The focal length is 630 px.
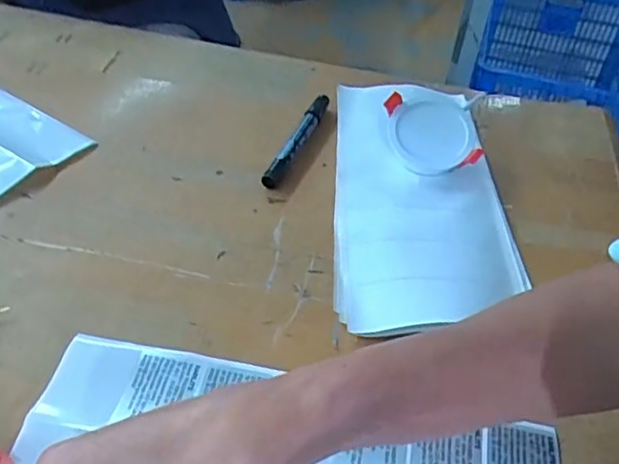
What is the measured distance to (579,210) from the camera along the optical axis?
1.766 feet

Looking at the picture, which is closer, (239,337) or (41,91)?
(239,337)

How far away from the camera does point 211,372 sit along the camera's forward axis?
0.383 metres

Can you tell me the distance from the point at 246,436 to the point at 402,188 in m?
0.339

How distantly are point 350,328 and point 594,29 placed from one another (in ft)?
6.899

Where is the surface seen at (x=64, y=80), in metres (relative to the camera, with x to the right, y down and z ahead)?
(-0.242, -0.149, 0.623)

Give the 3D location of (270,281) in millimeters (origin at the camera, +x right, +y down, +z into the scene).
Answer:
(-28, 35, 448)

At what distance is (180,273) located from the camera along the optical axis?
0.447m

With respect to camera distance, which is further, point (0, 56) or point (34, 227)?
point (0, 56)

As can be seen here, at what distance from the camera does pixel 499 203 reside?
52.0cm

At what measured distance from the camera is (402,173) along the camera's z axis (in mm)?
534

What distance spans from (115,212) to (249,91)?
0.700 feet

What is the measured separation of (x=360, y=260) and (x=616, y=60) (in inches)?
75.22

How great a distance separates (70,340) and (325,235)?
20.0 cm

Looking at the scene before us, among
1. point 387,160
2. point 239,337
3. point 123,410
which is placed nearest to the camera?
point 123,410

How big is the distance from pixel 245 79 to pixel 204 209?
0.214 metres

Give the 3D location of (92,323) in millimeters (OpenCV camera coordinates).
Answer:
(-141, 59, 408)

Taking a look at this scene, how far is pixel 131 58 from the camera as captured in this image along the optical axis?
0.663 m

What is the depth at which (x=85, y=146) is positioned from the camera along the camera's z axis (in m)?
0.539

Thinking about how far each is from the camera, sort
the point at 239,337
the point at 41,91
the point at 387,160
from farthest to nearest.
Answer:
1. the point at 41,91
2. the point at 387,160
3. the point at 239,337

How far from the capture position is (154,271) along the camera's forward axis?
44.7cm

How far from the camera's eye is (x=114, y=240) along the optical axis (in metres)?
0.466

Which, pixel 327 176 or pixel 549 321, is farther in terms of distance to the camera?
pixel 327 176
